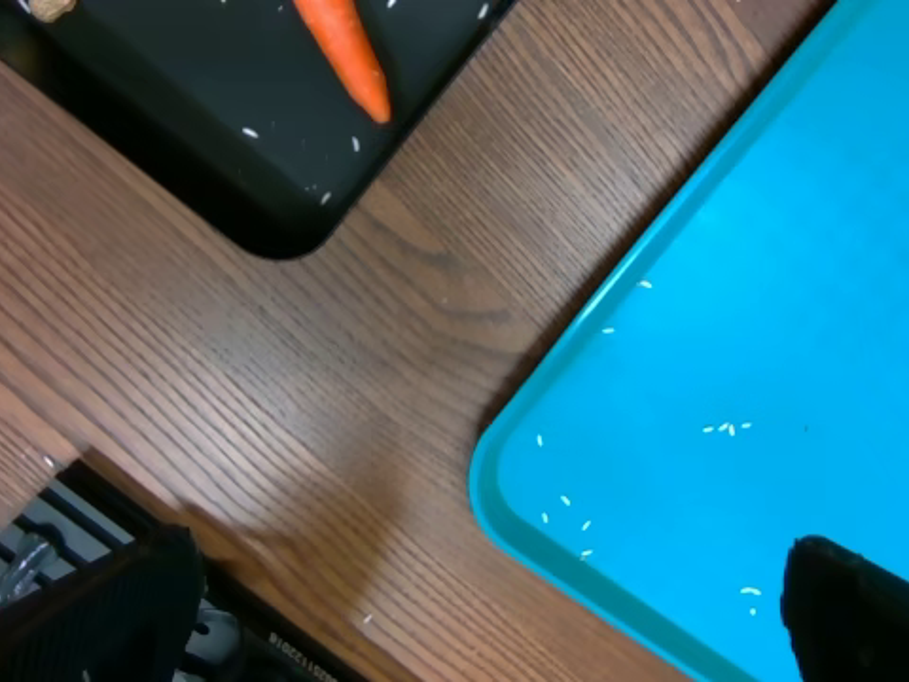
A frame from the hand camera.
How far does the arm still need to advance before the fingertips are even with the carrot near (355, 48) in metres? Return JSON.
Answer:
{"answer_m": 0.197}
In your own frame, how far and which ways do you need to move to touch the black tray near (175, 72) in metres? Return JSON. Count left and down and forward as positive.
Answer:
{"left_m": 0.135, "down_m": -0.061, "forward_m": 0.212}
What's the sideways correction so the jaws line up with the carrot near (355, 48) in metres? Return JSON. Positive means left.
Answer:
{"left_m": 0.055}
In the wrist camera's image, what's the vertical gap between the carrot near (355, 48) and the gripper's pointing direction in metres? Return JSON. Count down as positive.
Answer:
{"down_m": -0.070}
